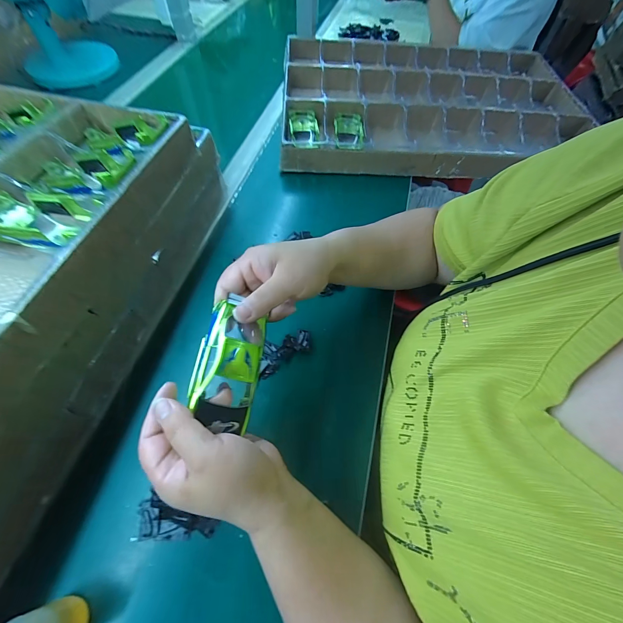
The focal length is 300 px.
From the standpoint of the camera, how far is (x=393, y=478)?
0.829 ft

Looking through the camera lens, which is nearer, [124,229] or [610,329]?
[610,329]

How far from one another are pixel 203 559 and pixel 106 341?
0.24 m

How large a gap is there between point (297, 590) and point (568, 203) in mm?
329

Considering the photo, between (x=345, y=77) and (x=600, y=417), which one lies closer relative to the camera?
(x=600, y=417)

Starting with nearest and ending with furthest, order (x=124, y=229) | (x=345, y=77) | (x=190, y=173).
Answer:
(x=124, y=229), (x=190, y=173), (x=345, y=77)

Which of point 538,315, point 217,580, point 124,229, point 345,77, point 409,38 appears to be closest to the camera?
point 538,315

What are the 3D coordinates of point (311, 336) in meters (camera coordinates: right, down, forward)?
(0.000, 0.034, 0.406)

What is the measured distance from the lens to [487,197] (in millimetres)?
294

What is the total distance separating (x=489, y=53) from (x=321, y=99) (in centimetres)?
48.6

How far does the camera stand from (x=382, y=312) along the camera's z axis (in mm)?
414

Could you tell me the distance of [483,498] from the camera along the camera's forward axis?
0.630ft

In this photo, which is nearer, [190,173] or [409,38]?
[190,173]

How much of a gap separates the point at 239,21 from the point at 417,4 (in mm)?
609

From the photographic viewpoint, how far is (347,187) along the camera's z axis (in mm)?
583

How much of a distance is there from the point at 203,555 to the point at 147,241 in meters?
0.33

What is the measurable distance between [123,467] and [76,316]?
165 millimetres

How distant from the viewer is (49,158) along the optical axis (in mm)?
371

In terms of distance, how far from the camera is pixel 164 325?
0.41 metres

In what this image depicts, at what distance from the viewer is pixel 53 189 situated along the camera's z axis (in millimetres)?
337

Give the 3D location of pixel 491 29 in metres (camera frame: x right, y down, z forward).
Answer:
(0.452, -0.708, 0.762)

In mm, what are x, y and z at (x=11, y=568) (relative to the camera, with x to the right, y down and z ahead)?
(-269, 231, 273)

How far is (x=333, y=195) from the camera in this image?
23.29 inches
